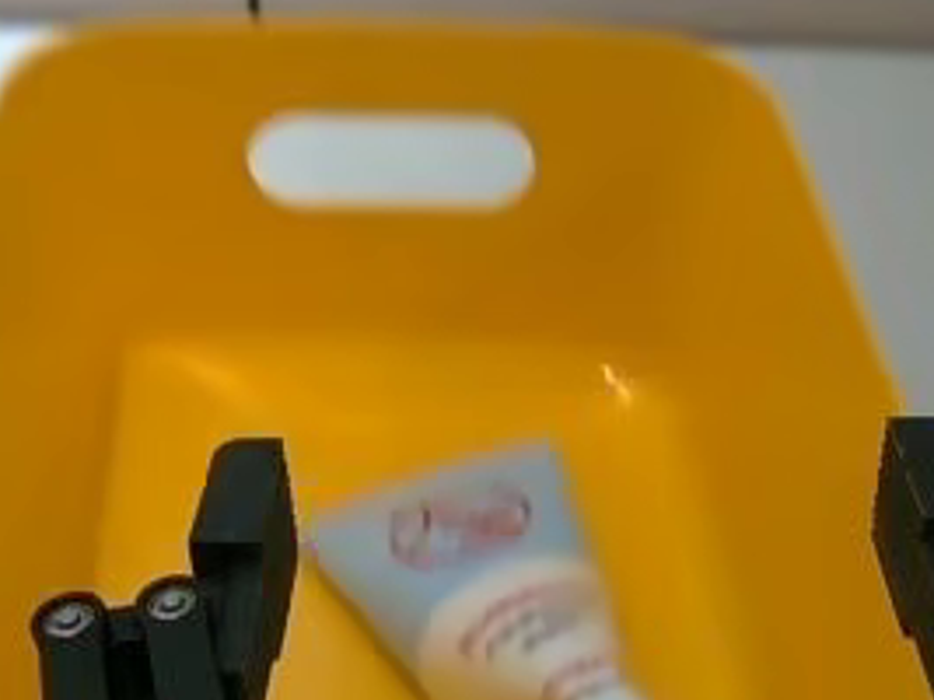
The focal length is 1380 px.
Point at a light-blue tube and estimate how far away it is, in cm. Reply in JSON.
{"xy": [480, 586], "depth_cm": 34.3}
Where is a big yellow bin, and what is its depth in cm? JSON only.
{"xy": [390, 85], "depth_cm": 37.2}
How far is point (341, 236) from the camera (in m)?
0.41
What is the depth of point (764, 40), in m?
0.59
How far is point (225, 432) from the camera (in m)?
0.41
